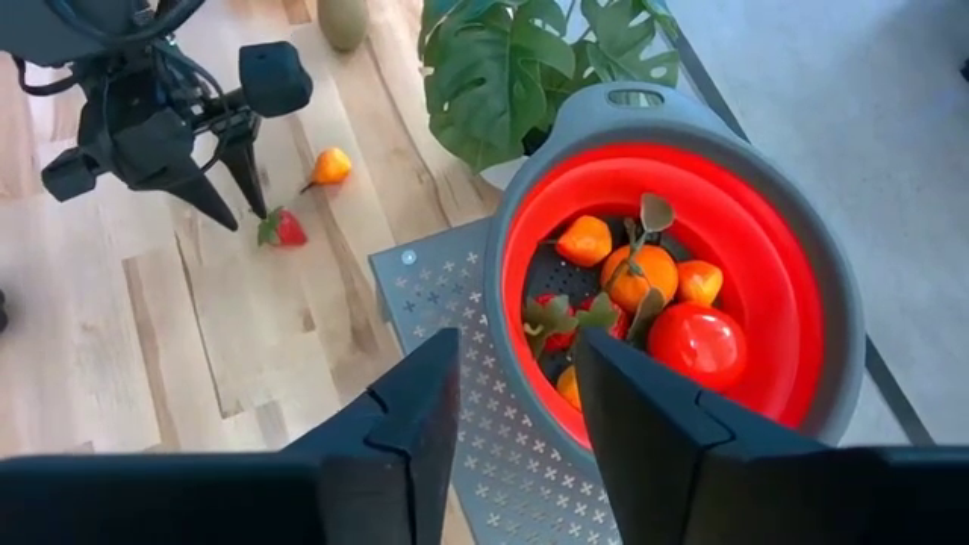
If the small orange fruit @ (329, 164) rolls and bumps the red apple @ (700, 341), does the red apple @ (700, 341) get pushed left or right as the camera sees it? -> right
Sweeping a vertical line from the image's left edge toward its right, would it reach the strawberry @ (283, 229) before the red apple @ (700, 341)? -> yes
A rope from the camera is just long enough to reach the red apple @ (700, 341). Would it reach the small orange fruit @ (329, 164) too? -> no
